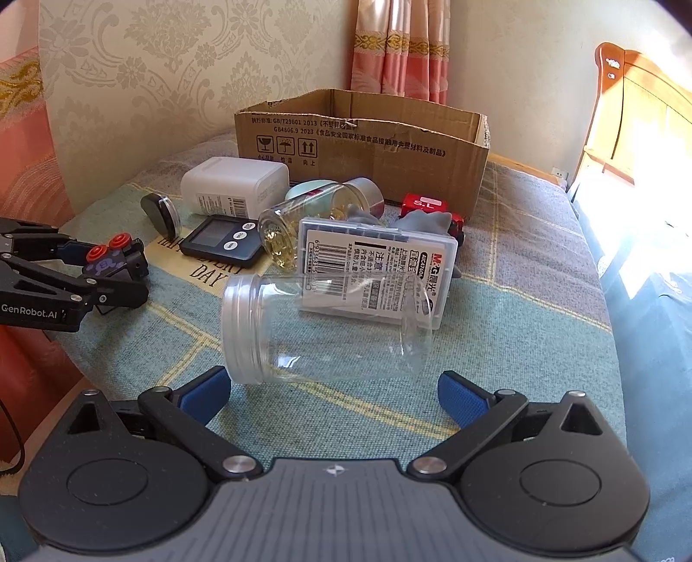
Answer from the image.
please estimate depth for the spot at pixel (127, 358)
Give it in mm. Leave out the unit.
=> 162
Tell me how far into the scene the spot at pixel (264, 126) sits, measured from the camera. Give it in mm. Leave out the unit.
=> 283
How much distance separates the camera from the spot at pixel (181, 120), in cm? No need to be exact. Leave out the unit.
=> 41
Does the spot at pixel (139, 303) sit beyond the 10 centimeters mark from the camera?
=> Yes.
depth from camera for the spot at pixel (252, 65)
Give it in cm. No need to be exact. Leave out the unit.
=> 49
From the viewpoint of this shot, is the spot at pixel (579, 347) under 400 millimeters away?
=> Yes.
